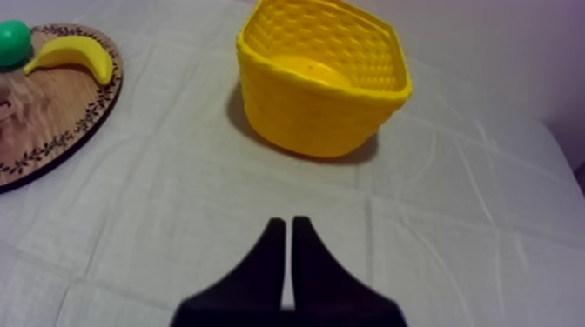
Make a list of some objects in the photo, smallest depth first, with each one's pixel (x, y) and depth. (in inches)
round wooden board: [46, 116], 11.3 in
yellow toy banana: [85, 51], 12.4 in
yellow basket: [319, 78], 18.0 in

